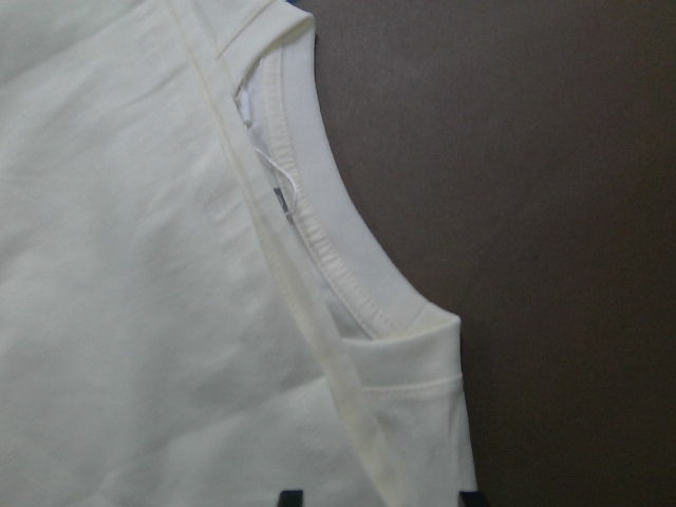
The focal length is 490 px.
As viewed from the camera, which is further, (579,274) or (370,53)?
(370,53)

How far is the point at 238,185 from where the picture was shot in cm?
22.8

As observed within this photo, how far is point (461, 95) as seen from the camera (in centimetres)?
22.6

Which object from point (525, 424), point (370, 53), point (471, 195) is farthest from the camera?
point (370, 53)

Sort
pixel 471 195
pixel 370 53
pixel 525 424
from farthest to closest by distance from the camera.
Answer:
pixel 370 53, pixel 471 195, pixel 525 424

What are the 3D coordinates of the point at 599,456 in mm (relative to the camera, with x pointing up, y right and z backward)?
(-78, 99, -186)

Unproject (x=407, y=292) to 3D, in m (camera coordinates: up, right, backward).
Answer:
(-0.017, 0.029, -0.209)

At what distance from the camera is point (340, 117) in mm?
232

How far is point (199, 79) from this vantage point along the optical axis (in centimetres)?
24.2

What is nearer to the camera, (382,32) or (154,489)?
(154,489)

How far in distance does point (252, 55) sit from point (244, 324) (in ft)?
0.436

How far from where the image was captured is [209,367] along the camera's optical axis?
0.211 metres

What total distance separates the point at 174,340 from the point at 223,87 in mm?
124

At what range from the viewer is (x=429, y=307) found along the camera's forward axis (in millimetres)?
206

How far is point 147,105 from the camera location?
0.243 meters

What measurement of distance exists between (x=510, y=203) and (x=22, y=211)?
9.20 inches

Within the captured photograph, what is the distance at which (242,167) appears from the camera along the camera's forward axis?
0.755 feet

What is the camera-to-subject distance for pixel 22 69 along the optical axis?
262 mm

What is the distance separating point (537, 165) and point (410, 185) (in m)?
0.056

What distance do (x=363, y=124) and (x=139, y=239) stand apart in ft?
0.389

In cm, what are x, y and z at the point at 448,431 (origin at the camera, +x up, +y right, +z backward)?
(-7.1, 4.3, -19.3)

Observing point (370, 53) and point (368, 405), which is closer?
point (368, 405)

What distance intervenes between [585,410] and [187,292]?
0.173 meters
